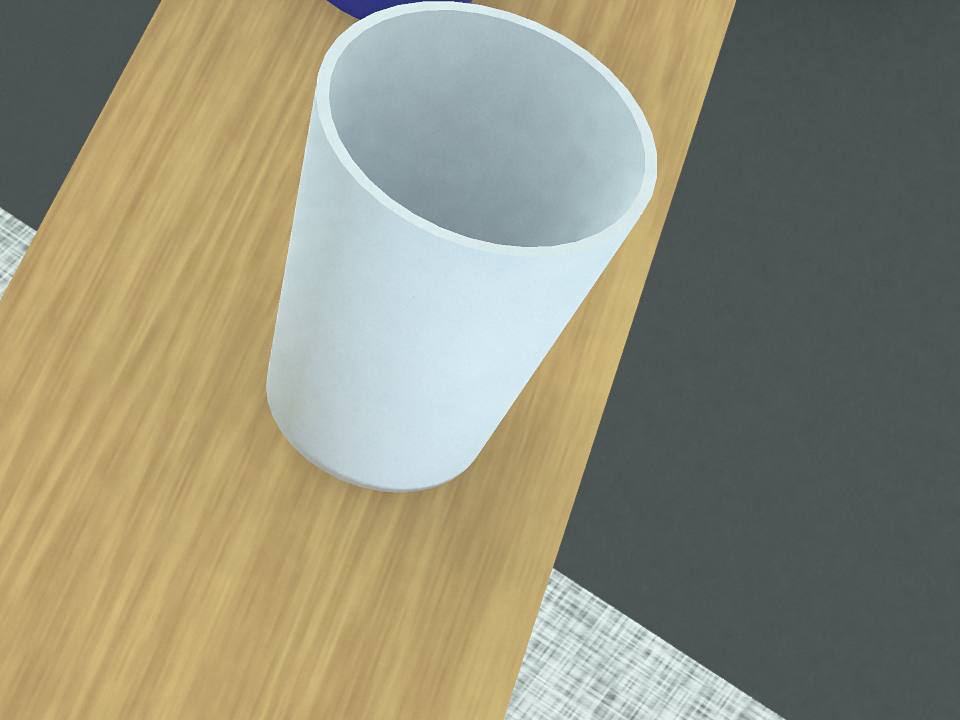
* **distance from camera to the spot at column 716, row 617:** 2.54 m
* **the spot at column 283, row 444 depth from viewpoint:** 0.79 m
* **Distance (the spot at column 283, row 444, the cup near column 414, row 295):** 0.08 m
